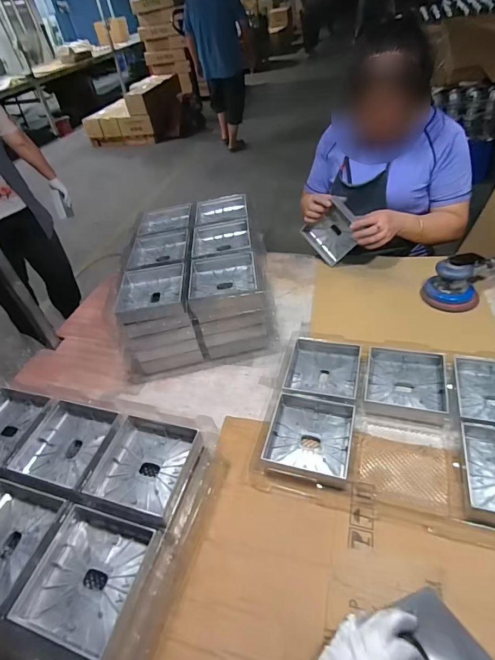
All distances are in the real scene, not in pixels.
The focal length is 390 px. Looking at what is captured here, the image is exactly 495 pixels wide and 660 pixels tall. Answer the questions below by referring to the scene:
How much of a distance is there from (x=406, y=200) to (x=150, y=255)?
73.6cm

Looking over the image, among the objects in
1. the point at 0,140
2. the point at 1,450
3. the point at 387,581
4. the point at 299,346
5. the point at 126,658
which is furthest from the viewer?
the point at 0,140

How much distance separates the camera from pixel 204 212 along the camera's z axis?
111.0 cm

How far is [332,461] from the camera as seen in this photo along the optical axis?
664mm

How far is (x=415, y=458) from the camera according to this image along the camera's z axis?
66.0 cm

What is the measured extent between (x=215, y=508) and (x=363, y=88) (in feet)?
3.245

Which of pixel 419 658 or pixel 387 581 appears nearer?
pixel 419 658

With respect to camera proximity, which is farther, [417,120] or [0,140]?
[0,140]

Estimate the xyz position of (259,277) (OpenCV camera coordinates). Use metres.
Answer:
(0.023, -0.108, 0.792)

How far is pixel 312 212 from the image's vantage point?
104.9cm

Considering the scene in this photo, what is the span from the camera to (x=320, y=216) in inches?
41.45

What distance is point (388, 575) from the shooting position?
1.817 ft

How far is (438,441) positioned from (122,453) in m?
0.525

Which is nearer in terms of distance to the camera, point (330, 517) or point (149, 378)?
point (330, 517)

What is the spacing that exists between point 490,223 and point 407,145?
1.084 meters

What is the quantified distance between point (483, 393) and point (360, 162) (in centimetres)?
75.2

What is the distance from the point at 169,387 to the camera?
34.19 inches

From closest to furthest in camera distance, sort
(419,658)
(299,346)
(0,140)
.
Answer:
(419,658)
(299,346)
(0,140)

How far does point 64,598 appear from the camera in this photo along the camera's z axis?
0.520m

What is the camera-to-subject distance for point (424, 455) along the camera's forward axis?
0.664 metres

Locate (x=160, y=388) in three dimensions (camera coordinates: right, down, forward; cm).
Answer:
(-19.4, 12.7, 87.8)

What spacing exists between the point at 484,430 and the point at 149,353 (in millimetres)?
641

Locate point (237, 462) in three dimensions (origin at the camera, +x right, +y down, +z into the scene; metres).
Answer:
(-0.019, 0.226, 0.694)
